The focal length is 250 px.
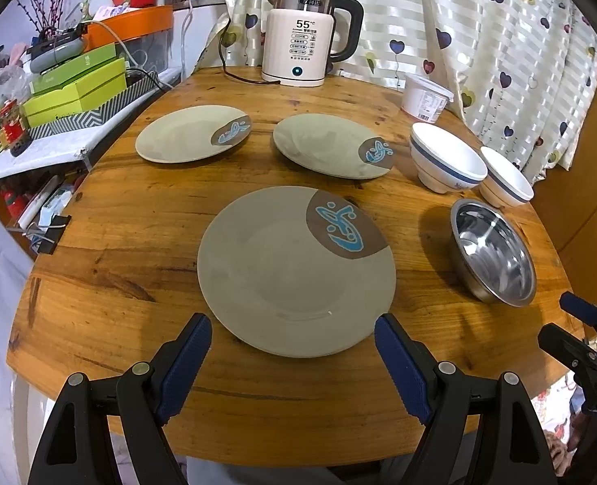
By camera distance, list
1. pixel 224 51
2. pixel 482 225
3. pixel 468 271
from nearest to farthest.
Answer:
1. pixel 468 271
2. pixel 482 225
3. pixel 224 51

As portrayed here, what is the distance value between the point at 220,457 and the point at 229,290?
112 mm

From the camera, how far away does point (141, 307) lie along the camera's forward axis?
0.497 ft

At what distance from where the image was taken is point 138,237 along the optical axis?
0.610 ft

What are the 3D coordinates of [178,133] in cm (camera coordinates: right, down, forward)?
(-15.4, -14.3, 27.5)

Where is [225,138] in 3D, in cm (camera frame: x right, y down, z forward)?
(-8.5, -12.3, 26.6)

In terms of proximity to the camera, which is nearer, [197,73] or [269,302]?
[269,302]

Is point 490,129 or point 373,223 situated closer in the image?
point 373,223

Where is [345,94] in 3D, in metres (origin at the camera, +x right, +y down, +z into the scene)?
(0.103, -0.317, 0.463)

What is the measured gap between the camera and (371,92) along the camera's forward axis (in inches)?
20.36

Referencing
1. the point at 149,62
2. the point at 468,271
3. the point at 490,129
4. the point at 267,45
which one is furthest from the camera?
the point at 490,129

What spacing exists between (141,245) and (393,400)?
0.751ft

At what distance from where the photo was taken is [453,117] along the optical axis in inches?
22.30

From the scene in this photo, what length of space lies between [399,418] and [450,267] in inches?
5.90

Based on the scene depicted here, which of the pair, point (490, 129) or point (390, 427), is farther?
point (490, 129)

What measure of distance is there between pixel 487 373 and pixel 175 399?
231 mm

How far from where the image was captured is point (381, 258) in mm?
191

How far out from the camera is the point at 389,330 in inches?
3.81

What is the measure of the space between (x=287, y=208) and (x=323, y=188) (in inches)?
2.20

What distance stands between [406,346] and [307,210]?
0.153 metres

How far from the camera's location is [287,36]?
36.7 centimetres

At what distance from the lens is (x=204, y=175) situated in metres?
0.242

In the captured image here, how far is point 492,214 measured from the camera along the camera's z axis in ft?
0.723
